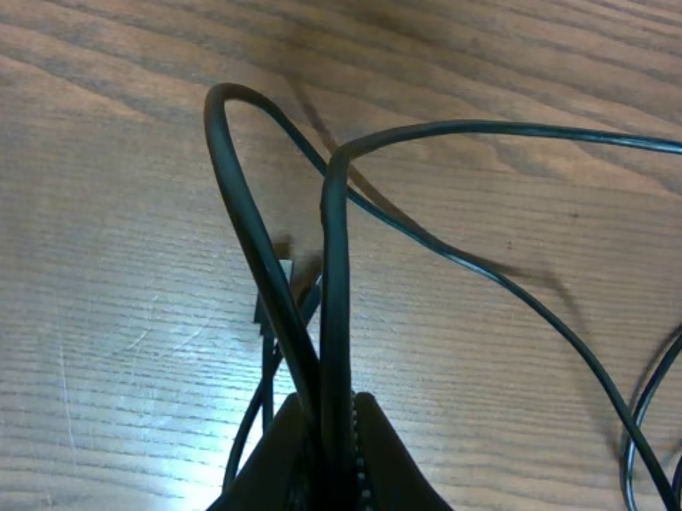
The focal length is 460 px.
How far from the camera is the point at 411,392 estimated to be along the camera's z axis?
0.237 meters

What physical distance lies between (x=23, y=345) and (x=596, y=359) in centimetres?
28.6

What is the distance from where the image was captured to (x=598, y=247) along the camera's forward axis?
0.244m

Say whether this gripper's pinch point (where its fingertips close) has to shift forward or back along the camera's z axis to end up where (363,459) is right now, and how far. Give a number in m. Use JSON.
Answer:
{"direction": "back", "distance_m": 0.026}

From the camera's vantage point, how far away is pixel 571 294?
9.64 inches

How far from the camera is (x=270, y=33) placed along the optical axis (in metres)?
0.209

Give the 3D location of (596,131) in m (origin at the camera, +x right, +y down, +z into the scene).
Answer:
(0.130, -0.063, 0.237)

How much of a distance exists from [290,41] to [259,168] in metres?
0.059

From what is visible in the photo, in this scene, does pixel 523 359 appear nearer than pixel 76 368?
No

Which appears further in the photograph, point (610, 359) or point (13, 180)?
point (610, 359)

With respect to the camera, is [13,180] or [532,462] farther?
[532,462]

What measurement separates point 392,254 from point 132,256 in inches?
4.83

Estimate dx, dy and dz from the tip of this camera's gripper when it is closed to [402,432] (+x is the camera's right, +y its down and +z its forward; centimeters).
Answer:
(3.5, 5.8, 14.4)

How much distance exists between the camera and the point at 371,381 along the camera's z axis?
233 mm

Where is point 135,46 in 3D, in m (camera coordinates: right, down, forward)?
(-0.091, -0.093, 0.201)

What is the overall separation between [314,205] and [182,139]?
6.7cm

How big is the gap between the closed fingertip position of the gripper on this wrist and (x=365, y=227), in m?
0.139

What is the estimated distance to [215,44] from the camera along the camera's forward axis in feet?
0.675

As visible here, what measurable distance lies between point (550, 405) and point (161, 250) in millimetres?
217

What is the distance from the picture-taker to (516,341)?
243mm

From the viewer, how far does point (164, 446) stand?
0.726 feet

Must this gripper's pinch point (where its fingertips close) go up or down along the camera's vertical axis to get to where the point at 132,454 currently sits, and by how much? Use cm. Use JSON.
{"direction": "down", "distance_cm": 6.3}

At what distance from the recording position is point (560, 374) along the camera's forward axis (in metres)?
0.249

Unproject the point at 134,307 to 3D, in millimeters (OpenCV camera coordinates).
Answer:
(-96, 24, 212)

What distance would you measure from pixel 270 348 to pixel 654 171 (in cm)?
21.9
